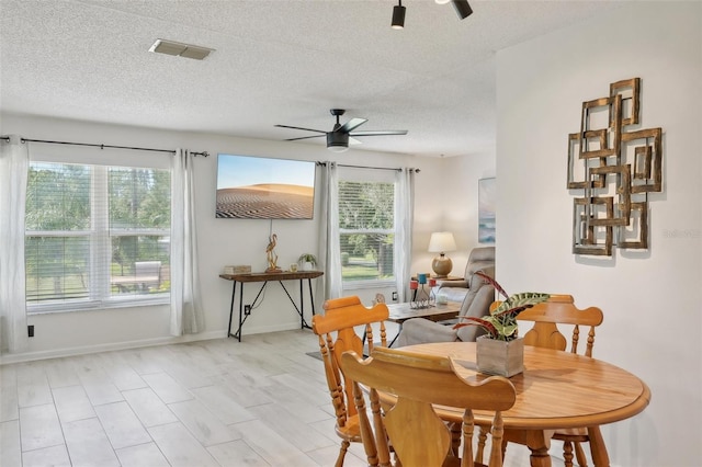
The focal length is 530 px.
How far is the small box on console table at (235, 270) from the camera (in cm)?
616.4
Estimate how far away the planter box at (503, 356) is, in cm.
182.1
